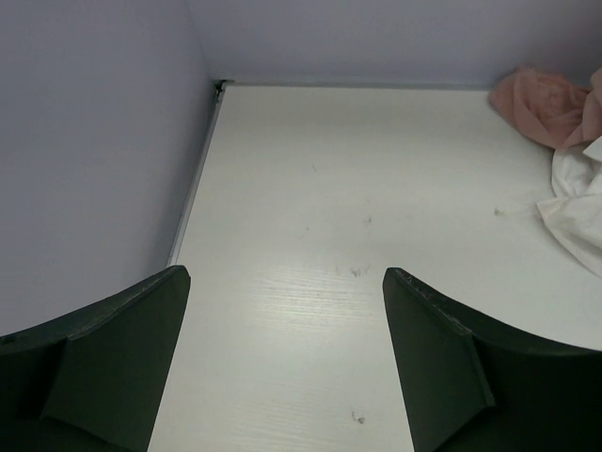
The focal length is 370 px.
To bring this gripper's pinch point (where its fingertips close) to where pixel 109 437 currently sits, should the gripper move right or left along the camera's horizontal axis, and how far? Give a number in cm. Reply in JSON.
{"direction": "left", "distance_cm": 4.0}

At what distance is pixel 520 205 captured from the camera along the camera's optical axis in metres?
0.55

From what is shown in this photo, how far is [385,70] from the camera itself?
2.247ft

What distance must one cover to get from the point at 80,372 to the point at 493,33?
2.388ft

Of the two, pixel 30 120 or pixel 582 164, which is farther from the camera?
pixel 582 164

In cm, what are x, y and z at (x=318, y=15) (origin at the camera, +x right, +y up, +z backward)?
(3.5, 36.0, -60.8)

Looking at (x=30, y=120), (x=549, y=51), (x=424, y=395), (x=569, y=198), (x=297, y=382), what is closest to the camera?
(x=424, y=395)

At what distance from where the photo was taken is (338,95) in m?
0.69

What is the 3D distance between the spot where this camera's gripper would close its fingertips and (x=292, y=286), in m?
0.38

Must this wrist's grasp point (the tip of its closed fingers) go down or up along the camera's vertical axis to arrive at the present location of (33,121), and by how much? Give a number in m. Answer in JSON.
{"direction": "up", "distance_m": 0.117}

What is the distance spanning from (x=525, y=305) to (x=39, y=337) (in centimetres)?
54.5

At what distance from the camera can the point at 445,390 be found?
0.09m

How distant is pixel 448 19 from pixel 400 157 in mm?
232

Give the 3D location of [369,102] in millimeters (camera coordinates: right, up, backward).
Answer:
(132, 238, -675)

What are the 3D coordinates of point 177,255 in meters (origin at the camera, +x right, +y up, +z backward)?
(-0.187, -0.037, -0.572)

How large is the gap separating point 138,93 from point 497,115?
1.901 ft

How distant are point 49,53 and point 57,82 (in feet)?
0.08

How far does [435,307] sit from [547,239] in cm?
53.3

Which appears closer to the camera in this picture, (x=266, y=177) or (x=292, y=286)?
(x=292, y=286)

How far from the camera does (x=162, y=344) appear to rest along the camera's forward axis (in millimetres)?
122

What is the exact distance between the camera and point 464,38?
61.0 cm

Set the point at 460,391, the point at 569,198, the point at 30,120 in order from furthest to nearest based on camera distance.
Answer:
1. the point at 569,198
2. the point at 30,120
3. the point at 460,391

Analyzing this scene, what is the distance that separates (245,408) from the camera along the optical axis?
0.46 meters

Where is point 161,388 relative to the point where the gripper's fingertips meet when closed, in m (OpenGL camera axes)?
(-0.040, -0.035, 0.027)

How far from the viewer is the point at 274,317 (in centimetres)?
51.1

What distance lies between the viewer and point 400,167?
603 millimetres

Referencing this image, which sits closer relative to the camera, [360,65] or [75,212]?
[75,212]
